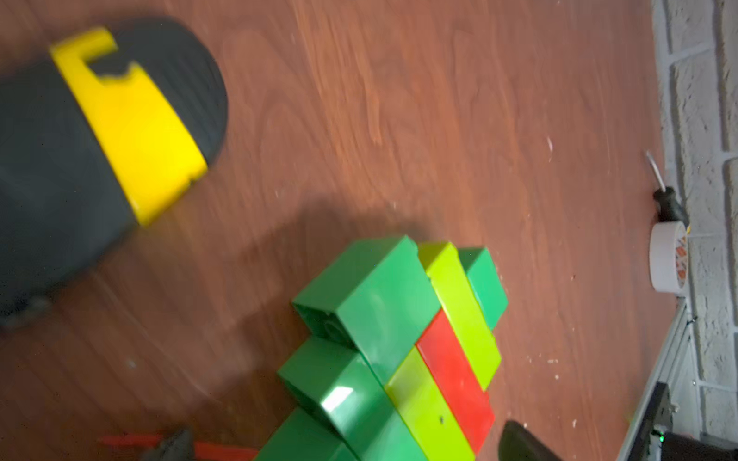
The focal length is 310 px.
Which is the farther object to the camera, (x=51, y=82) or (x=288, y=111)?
(x=288, y=111)

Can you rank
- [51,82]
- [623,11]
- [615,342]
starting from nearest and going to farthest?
[51,82], [615,342], [623,11]

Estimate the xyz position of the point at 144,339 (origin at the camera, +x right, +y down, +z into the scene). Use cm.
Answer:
(-6.6, 3.0, 8.5)

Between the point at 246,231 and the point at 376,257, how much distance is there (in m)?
0.046

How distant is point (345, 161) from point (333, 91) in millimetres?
27

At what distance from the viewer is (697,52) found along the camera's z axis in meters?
0.496

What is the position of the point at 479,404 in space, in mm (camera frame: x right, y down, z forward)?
(44, 66, 124)

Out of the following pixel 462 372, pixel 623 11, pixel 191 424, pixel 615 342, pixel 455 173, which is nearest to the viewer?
pixel 191 424

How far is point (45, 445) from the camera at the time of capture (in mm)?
70

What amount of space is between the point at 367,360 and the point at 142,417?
0.222 feet

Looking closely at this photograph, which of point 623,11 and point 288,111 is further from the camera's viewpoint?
point 623,11

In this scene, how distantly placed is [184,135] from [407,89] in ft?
0.372

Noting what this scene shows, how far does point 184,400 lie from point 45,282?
0.162 feet

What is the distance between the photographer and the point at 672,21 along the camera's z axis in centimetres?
50.4

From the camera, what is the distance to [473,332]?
12.6 cm

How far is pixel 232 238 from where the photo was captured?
0.341 feet

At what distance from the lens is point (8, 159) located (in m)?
0.062

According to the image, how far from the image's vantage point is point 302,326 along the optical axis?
0.383 feet

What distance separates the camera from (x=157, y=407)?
8.6 centimetres

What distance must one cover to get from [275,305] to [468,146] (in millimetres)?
143

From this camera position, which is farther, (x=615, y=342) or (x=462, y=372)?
(x=615, y=342)

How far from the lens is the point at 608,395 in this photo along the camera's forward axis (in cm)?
32.0

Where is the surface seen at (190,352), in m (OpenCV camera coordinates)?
(-0.057, 0.036, 0.093)
